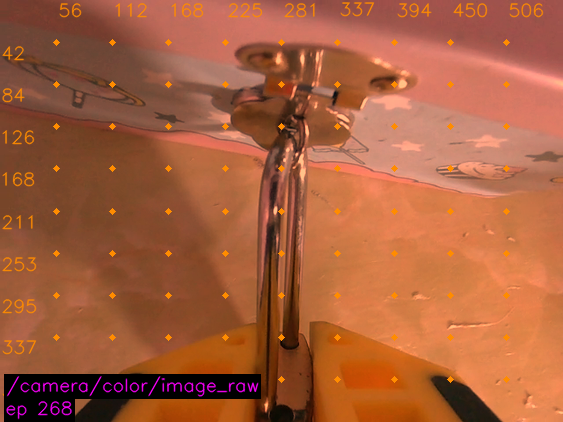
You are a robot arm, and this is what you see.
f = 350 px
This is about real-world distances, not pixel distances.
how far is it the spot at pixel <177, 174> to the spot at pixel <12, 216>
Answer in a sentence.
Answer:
A string stretched from the spot at pixel <177, 174> to the spot at pixel <12, 216> would measure 4.6cm.
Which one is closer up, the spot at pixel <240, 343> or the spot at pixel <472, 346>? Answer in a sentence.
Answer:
Weighing the spot at pixel <240, 343> against the spot at pixel <472, 346> for camera distance, the nearer is the spot at pixel <240, 343>.
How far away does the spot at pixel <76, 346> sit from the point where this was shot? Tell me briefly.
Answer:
The depth of the spot at pixel <76, 346> is 9.6cm.
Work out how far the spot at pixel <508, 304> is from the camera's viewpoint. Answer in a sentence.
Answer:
The distance from the camera to the spot at pixel <508, 304> is 11.7cm.
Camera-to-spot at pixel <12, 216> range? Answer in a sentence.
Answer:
The distance between the lens and the spot at pixel <12, 216> is 9.5cm.
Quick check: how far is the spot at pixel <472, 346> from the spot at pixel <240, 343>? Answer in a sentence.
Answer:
As the crow flies, the spot at pixel <472, 346> to the spot at pixel <240, 343> is 8.3cm.
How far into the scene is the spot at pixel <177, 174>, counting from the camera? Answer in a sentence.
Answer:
From where the picture was taken, the spot at pixel <177, 174> is about 10.3cm away.
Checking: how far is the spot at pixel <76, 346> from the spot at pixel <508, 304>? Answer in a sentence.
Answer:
From the spot at pixel <76, 346> to the spot at pixel <508, 304> it is 13.7cm.
